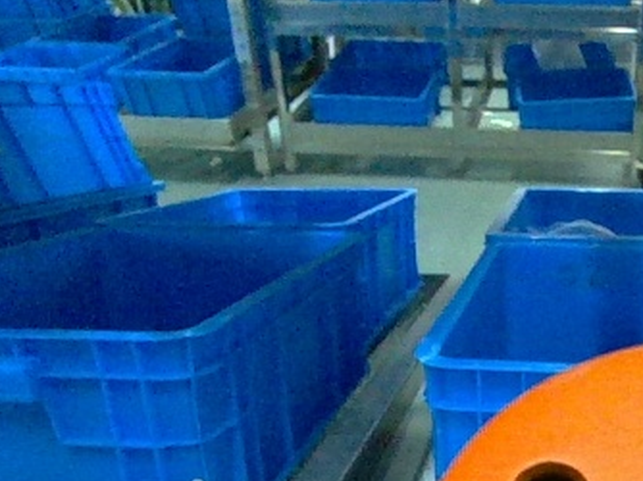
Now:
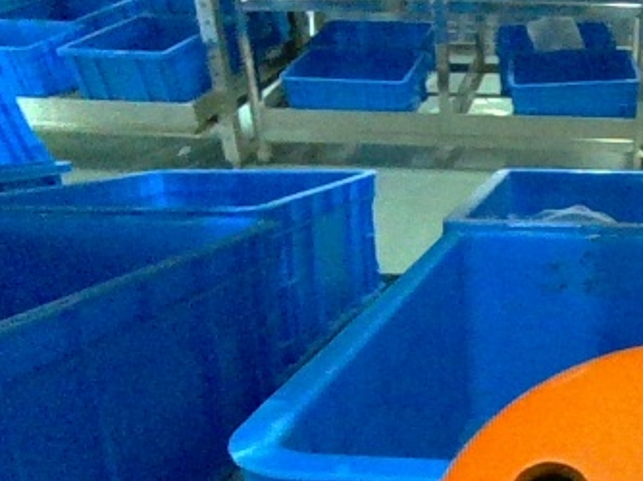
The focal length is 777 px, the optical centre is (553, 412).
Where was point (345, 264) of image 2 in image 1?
[395, 265]
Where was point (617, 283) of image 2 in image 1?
[612, 281]
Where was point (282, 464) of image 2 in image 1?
[445, 366]
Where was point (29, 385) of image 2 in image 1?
[253, 342]
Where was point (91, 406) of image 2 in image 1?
[275, 358]
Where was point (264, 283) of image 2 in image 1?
[354, 281]
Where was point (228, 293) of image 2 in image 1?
[335, 288]
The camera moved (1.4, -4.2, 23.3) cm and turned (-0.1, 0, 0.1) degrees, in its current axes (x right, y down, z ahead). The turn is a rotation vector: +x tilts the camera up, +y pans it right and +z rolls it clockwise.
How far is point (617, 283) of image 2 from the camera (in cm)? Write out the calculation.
Same point in image 1: (612, 281)
Lens distortion: small
With the camera's turn undone = (612, 281) rotated by (0.1, 0, -0.1) degrees = (612, 280)
Parallax in x = 612 − 617 = -5 px, too small to triangulate
Depth by eye ≈ 61.8 cm
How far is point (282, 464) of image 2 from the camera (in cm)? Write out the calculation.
Same point in image 1: (445, 366)
Lens distortion: small
With the camera's turn undone = (445, 366) rotated by (0.1, 0, -0.1) degrees = (445, 365)
Parallax in x = 445 − 282 = 163 px
Pixels from centre = 445 − 553 = -108 px
Depth = (focal length × move right − pixels from centre × move ahead) / parallax = (777 × 1.4 − (-108) × 23.3) / 163 = (1087.8 − (-2516.4)) / 163 = 3604.2 / 163 = 22.1 cm
